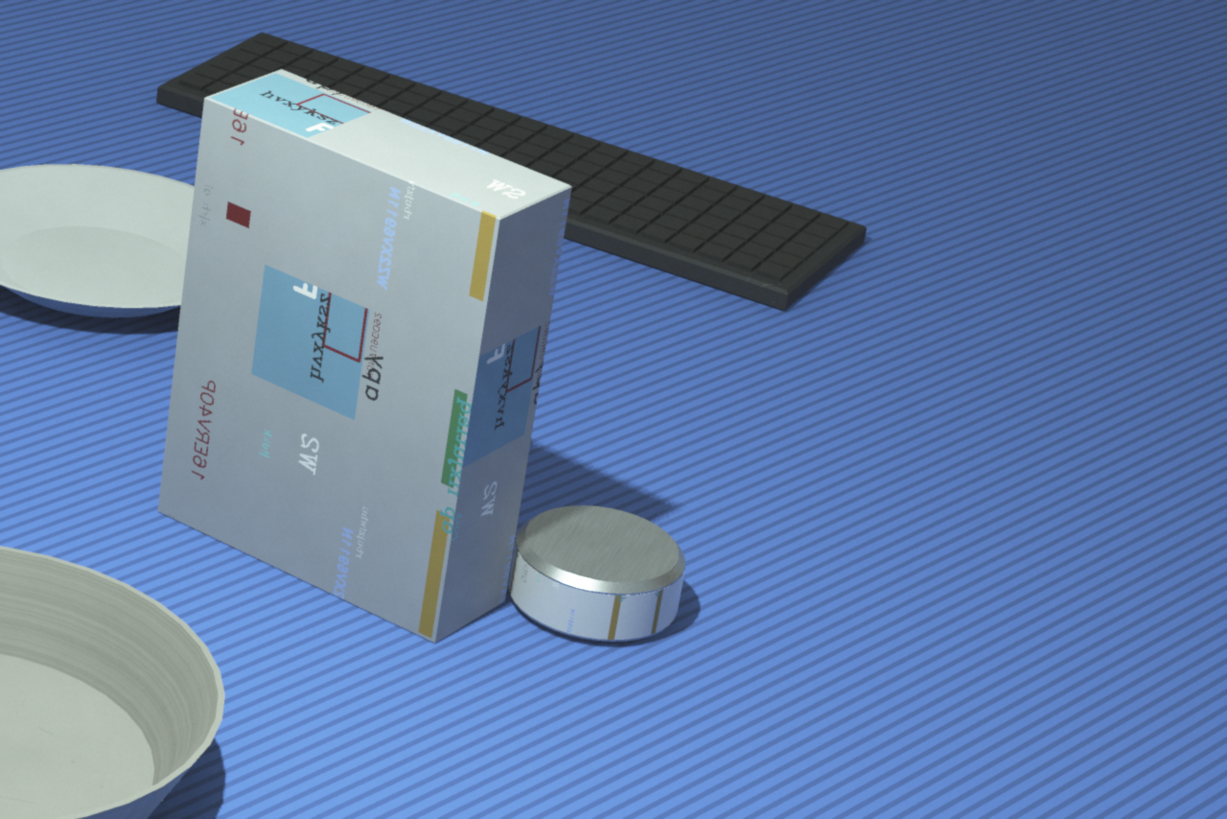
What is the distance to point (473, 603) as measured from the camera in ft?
5.998

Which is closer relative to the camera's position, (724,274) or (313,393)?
(313,393)

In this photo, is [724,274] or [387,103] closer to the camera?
[724,274]

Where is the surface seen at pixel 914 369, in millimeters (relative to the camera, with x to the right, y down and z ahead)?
(175, -23, 2176)

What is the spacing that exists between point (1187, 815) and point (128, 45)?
38.73 inches

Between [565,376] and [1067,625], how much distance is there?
338 millimetres

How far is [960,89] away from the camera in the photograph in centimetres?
260.1

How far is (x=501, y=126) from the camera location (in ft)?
7.766

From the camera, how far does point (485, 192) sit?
1734 millimetres

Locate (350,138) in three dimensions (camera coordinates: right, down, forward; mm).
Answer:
(-124, -128, 1767)

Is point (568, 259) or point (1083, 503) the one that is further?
point (568, 259)

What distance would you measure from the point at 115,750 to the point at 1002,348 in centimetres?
73.5

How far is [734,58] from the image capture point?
2588 millimetres

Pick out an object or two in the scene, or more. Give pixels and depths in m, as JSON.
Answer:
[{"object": "can", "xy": [596, 574], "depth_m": 1.823}, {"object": "keyboard", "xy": [601, 175], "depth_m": 2.319}]

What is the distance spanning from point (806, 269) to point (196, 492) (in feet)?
1.693

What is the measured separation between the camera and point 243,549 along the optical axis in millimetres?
1860

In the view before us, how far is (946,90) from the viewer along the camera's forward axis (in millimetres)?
2595

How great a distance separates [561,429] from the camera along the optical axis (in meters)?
2.037
